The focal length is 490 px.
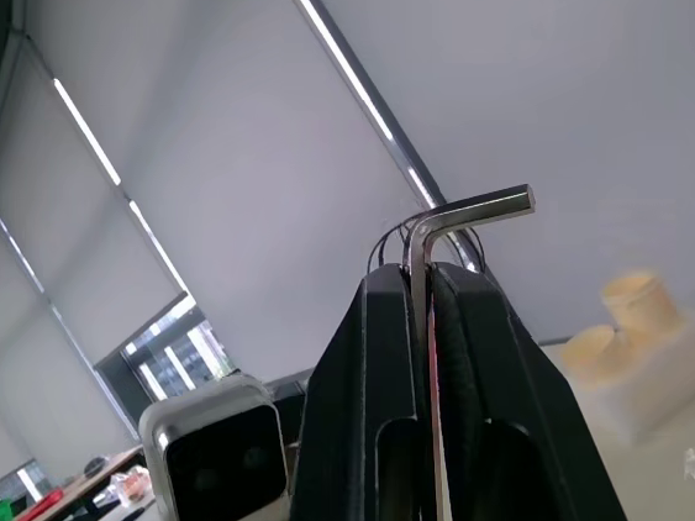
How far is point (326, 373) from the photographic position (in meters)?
0.068

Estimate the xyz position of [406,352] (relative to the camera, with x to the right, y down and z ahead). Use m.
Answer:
(0.008, 0.013, 0.068)

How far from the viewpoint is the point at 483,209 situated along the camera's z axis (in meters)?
0.088

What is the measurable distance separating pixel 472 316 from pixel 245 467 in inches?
5.07

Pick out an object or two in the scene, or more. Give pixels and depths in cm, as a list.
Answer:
- loose hex key (430, 238): 9.1 cm

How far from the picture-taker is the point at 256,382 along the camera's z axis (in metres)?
0.185

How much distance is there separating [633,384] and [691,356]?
0.070 metres

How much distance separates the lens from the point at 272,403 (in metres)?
0.177

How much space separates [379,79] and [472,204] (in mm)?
890

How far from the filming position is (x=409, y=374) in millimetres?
65

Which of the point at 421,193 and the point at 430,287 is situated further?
the point at 421,193

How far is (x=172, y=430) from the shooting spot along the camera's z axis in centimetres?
15.9

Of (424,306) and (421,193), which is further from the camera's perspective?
(421,193)

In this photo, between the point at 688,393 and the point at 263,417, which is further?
the point at 688,393

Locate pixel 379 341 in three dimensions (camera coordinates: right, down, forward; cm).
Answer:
(0.5, 1.2, 7.0)

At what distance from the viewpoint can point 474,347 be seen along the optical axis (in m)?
0.066

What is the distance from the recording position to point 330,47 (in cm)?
102.7
